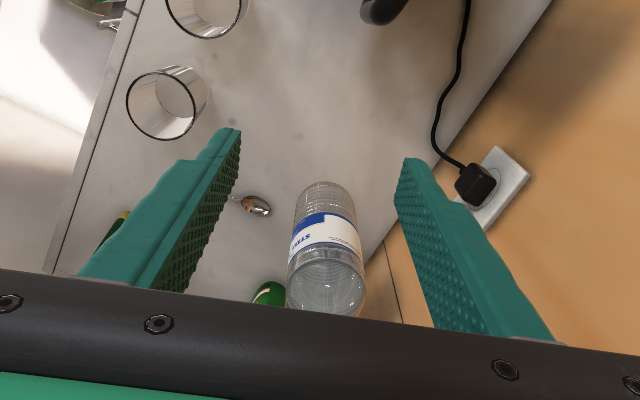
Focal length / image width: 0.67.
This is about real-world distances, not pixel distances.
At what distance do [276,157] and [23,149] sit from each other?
1001 millimetres

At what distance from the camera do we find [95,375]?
2.39 inches

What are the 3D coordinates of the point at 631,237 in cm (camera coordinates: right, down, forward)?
(20.9, 2.5, 29.1)

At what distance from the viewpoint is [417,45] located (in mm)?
555

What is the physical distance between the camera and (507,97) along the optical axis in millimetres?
529

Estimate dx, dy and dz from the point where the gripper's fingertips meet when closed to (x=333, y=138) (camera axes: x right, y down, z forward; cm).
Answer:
(1.9, -7.1, 40.2)

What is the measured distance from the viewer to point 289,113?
23.42 inches

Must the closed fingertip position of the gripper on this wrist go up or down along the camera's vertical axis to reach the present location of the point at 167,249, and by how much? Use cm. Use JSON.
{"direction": "down", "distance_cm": 2.8}

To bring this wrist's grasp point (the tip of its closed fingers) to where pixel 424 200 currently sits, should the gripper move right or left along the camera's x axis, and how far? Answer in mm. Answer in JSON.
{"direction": "right", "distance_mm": 40}

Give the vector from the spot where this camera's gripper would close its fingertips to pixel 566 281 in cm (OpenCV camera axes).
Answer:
(18.4, 7.7, 11.6)

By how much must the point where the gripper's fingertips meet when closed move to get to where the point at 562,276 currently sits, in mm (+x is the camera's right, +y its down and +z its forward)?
(184, 74, 122)

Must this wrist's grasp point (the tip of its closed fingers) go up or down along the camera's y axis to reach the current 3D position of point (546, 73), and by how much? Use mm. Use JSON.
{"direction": "up", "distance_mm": 123}

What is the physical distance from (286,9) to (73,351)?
541 millimetres

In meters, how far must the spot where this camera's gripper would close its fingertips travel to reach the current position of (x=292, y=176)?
0.43

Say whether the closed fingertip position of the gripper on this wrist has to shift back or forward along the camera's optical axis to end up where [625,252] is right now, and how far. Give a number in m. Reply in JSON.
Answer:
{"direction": "forward", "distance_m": 0.083}

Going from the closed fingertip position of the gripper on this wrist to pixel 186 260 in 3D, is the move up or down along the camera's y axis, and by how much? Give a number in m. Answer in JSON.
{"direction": "down", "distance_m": 0.033}

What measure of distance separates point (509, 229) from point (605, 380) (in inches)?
14.18

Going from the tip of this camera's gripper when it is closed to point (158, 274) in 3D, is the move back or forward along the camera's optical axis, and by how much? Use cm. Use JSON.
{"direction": "back", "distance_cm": 10.8}

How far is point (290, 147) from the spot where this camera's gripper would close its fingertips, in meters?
0.41

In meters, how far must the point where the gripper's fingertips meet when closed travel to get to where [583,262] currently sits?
0.23
